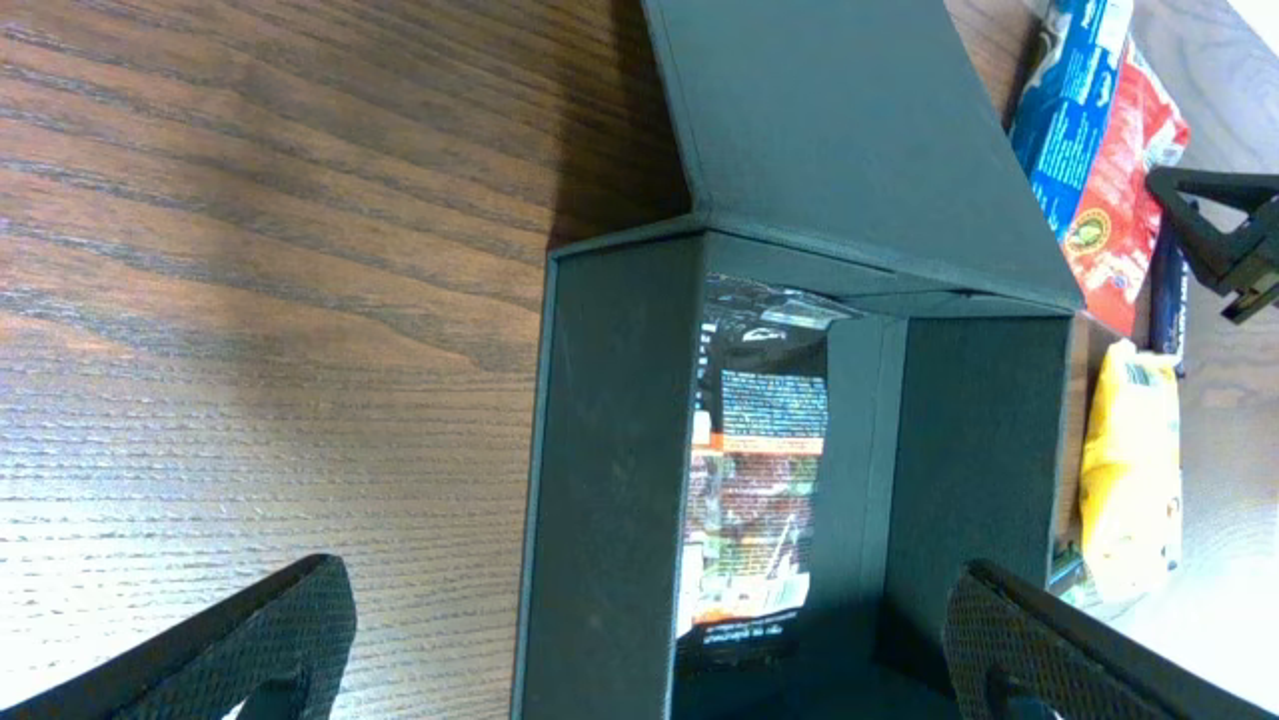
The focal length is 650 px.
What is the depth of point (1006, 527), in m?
0.279
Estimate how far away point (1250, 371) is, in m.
0.639
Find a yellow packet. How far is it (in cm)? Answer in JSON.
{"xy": [1130, 471], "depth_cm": 41.6}
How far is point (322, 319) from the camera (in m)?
0.184
